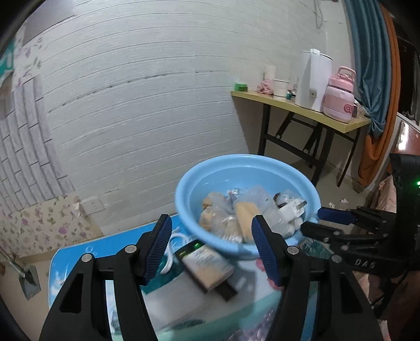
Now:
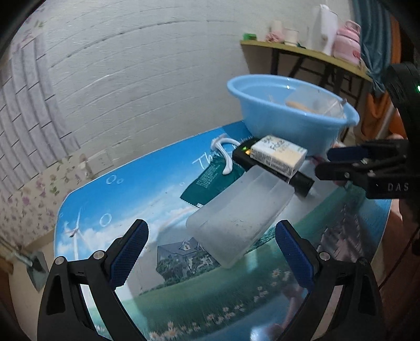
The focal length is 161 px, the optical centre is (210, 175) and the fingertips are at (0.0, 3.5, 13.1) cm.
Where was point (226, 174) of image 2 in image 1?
[163, 273]
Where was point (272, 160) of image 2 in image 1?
[195, 275]
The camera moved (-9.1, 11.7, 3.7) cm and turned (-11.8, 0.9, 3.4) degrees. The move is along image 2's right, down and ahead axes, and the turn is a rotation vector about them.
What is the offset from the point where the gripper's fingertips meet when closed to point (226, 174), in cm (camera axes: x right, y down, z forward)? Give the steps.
Same point in image 1: (163, 273)
Lens distortion: too large to triangulate
Depth ≈ 20.7 cm
Right of the camera = (x - centre x) * depth / focal length = (226 - 210) * 20.7 / 161 = 2.1 cm
Down from the camera = (y - centre y) * depth / focal length = (174 - 175) * 20.7 / 161 = -0.1 cm
From the fingertips = (right, down, depth) - fingertips = (2.1, -0.1, 20.7) - (0.0, 3.5, 13.1) = (2.1, -3.6, 7.6) cm
Between the fingers? no
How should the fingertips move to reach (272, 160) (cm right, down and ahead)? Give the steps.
Same point in image 1: (195, 275)
Lens distortion: too large to triangulate
Depth ≈ 18.4 cm
Right of the camera ≈ 7.5 cm
Down from the camera ≈ -1.9 cm
From the fingertips = (right, down, depth) - fingertips = (7.5, -1.9, 18.4) - (0.0, 3.5, 13.1) = (7.5, -5.4, 5.3) cm
Between the fingers? no
